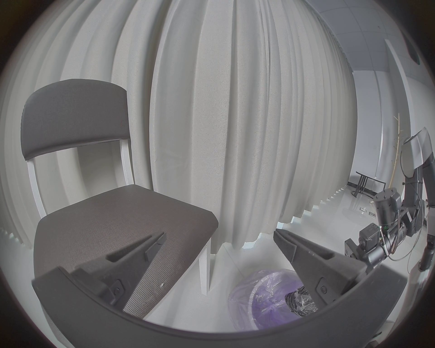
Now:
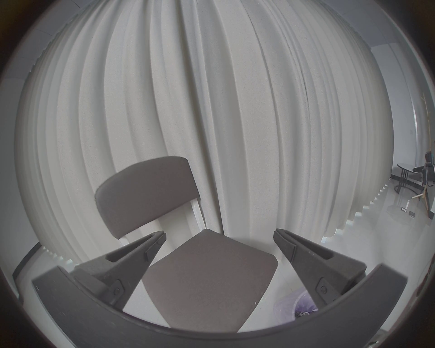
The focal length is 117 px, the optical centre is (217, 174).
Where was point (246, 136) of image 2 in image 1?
[197, 79]
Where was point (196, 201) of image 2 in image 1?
[126, 145]
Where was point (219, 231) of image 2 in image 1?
[148, 187]
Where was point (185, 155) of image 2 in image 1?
[125, 88]
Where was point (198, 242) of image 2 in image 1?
[116, 196]
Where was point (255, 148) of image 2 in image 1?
[204, 91]
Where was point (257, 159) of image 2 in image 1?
[205, 103]
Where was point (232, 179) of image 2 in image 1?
[169, 115]
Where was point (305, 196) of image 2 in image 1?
[259, 158]
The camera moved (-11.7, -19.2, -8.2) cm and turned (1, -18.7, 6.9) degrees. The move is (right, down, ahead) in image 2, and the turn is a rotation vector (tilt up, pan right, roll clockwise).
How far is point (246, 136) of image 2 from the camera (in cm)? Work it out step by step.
Same point in image 1: (197, 79)
Lens distortion: too large to triangulate
Depth ~ 47.3 cm
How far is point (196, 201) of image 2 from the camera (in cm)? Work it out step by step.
Same point in image 1: (126, 145)
Lens distortion: too large to triangulate
Depth ~ 53.6 cm
